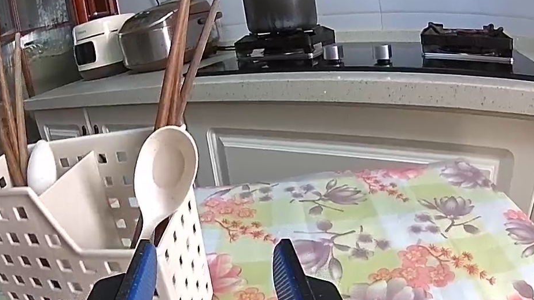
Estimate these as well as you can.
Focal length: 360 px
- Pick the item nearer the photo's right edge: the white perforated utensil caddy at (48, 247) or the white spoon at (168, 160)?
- The white spoon
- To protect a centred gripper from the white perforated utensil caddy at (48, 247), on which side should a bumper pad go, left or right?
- Left
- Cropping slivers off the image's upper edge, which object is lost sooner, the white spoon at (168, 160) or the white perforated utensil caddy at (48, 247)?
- The white spoon
